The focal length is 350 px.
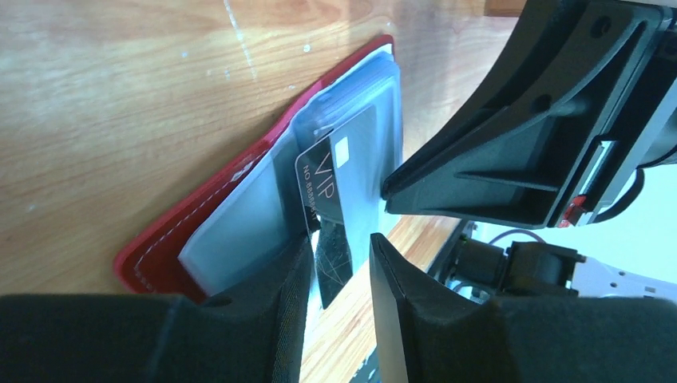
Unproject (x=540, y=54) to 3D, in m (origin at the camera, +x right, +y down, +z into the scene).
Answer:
(0.091, -0.065, 0.158)

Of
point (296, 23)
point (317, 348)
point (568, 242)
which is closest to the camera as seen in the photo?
point (296, 23)

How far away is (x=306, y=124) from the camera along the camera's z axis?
129 mm

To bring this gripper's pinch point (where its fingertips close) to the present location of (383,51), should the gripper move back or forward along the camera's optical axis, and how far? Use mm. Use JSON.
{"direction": "forward", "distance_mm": 20}

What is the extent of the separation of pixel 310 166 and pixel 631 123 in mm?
138

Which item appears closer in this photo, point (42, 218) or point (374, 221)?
point (42, 218)

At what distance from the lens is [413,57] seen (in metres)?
0.218

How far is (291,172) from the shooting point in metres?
0.132

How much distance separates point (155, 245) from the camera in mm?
96

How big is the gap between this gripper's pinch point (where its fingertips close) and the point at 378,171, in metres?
0.042

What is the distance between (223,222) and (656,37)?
0.556ft

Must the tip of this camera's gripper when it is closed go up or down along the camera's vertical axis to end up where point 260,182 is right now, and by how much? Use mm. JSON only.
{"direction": "up", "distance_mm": 23}

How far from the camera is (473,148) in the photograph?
6.07 inches

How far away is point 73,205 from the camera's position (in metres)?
0.080

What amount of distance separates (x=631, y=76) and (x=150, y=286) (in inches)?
7.36

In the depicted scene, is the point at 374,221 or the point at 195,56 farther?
the point at 374,221

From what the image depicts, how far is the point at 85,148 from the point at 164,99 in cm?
2.3

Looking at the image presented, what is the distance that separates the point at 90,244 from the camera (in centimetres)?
8.5

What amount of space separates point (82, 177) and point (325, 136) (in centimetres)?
7.6

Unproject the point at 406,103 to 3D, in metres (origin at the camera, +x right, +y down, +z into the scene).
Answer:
(0.041, -0.061, 0.227)

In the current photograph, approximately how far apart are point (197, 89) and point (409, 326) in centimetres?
8.5

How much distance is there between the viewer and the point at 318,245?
0.474 feet

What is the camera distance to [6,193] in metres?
0.069

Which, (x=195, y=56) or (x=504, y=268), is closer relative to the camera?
(x=195, y=56)

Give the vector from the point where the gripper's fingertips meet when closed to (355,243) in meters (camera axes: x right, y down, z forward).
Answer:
(0.006, 0.006, 0.024)

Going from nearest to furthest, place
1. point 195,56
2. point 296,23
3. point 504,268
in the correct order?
point 195,56 < point 296,23 < point 504,268

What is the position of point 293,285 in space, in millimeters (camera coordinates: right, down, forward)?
(-13, 23, 86)
